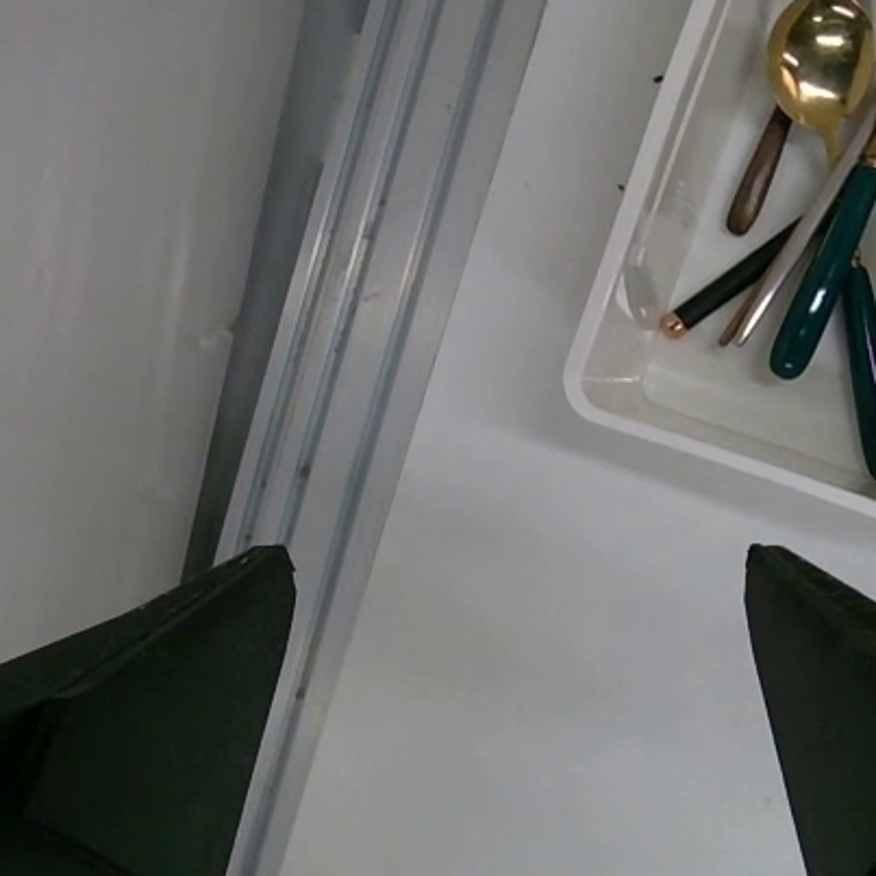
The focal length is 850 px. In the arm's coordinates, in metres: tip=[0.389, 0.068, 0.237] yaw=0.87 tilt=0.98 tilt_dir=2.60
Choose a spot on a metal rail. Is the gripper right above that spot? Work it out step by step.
Metal rail: at (355, 264)
Where the gripper would land: (655, 541)
Error right in the image ≈ -0.148 m
Error up in the image ≈ 0.138 m
Image right, in the arm's axes = (cos(yaw), sin(yaw)) = (cos(0.87), sin(0.87)) = (0.645, 0.764)
Image up, in the arm's axes = (-sin(yaw), cos(yaw)) = (-0.764, 0.645)
Move = error right * image right + error up * image up = -0.148 * (0.645, 0.764) + 0.138 * (-0.764, 0.645) = (-0.201, -0.024) m
New position = tip + move = (0.389, 0.068) + (-0.201, -0.024) = (0.188, 0.044) m
Distance to move = sqrt((-0.201)^2 + (-0.024)^2) = 0.202 m
Lined up (within 0.02 m)? 0.202 >= 0.02, so no
